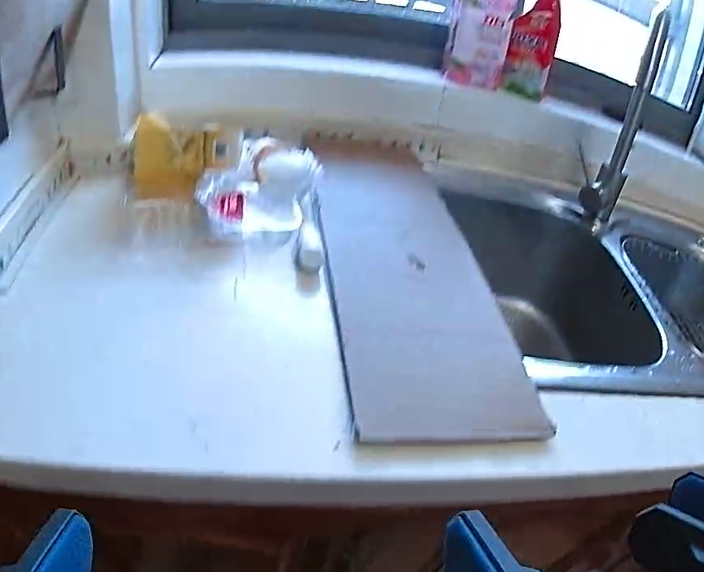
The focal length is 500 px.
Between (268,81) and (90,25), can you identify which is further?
(268,81)

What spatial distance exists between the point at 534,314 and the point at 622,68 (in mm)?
583

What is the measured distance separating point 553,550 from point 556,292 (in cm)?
41.3

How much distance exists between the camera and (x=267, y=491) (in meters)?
0.314

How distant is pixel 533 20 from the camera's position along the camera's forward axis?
698 mm

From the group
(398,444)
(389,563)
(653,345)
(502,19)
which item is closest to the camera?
(398,444)

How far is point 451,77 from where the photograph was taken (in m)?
0.758

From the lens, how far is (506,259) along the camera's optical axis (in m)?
0.793

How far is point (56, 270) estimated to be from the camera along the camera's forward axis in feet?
1.429

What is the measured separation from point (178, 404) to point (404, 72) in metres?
0.631

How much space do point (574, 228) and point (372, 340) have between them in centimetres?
48.9

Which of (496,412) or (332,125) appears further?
(332,125)

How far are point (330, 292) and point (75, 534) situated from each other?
1.241ft

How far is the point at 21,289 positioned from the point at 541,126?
781 mm

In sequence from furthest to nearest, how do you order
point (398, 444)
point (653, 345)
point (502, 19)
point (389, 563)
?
point (502, 19) → point (653, 345) → point (389, 563) → point (398, 444)

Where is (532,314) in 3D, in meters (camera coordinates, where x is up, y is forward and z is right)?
(-0.037, 0.818, 0.308)

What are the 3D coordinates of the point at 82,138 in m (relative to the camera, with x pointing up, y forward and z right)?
(0.215, 0.589, -0.346)

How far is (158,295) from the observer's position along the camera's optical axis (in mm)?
426

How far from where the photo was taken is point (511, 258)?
0.794 m

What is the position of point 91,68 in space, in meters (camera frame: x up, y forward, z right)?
(0.293, 0.534, -0.307)

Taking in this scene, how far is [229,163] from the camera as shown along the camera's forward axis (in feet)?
1.792

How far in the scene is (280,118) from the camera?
723mm

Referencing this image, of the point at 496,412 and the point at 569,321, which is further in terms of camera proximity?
the point at 569,321
